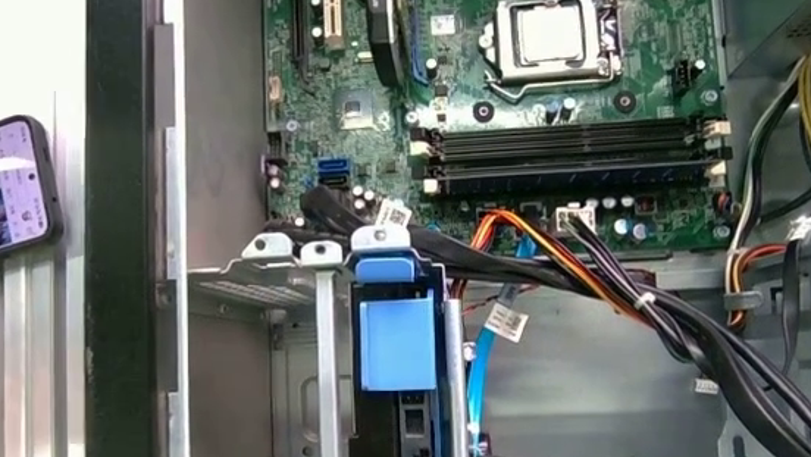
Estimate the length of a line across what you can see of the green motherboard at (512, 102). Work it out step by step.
Actual span ≈ 24.4 cm
Endpoints: (268, 102), (722, 102)
Span in the image = 722 - 268 = 454 px
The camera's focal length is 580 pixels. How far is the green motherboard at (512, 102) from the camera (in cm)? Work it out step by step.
Depth = focal length × actual span / span in the image = 580 × 24.4 / 454 = 31.2 cm
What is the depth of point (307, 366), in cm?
32.7
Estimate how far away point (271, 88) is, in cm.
32.3
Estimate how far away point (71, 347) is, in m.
0.342
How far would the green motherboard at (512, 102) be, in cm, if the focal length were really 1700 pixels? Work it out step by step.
Depth = focal length × actual span / span in the image = 1700 × 24.4 / 454 = 91.4 cm
